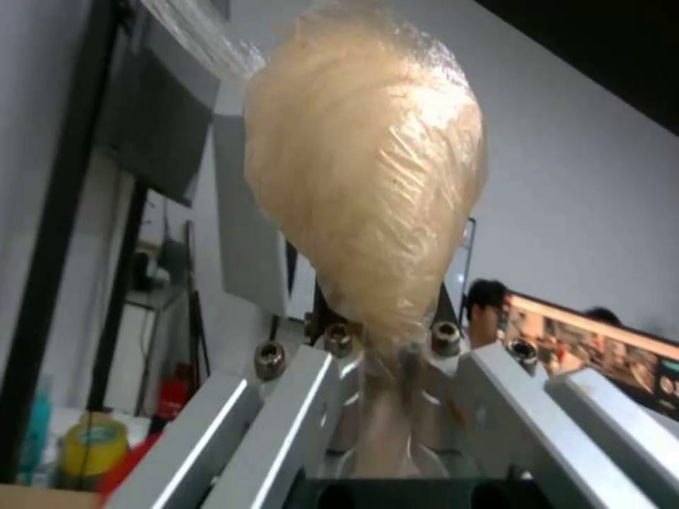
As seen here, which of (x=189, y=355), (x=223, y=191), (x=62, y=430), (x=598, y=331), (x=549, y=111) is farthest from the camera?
(x=549, y=111)

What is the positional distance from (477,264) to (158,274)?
8.287 ft

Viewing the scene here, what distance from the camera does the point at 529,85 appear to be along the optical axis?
3.116 meters

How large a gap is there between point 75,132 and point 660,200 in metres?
4.615

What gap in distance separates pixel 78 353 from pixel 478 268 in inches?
113.64

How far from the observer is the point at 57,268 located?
0.642 metres

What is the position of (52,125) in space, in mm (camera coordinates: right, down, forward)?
(-615, -206, 722)

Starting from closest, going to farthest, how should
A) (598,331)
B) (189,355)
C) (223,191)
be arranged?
(598,331)
(223,191)
(189,355)

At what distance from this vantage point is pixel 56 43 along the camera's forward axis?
682 mm

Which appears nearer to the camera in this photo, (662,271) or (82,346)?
(82,346)

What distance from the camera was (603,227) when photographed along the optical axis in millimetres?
3313

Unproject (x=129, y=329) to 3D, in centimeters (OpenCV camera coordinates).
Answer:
(-94.2, 24.9, 150.9)

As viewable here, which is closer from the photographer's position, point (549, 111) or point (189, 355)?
point (189, 355)

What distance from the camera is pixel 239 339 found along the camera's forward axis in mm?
2707

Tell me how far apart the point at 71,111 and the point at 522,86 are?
133.75 inches

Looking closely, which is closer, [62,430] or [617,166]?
[62,430]

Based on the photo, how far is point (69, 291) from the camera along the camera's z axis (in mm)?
923

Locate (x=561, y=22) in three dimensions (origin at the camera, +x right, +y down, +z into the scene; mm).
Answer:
(1935, -1533, 3012)

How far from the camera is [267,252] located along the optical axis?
1.550 m

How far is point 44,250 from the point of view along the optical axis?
634 millimetres

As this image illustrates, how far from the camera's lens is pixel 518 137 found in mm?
3112

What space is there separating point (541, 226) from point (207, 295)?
9.755 feet

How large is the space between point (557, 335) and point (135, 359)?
1777mm
